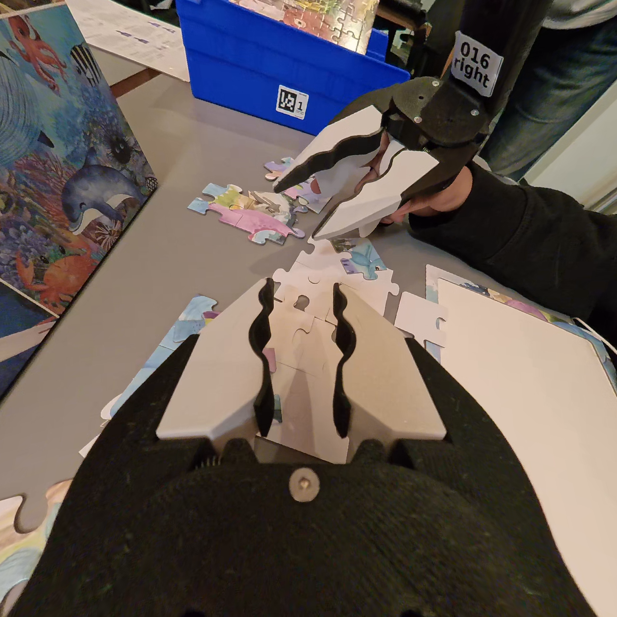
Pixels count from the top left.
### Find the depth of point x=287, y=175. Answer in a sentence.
The distance from the camera to point x=287, y=175 is 18.7 cm.

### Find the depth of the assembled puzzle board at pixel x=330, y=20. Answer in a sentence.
The distance from the camera to the assembled puzzle board at pixel x=330, y=20 is 41.0 cm.

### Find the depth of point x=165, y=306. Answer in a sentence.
The distance from the camera to point x=165, y=306 is 18.0 cm.

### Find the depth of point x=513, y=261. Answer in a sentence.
The distance from the camera to point x=513, y=261 is 28.3 cm.

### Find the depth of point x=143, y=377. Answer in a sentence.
The distance from the camera to point x=143, y=377 is 15.1 cm.

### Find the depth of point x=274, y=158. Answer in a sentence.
The distance from the camera to point x=274, y=158 is 32.2 cm.

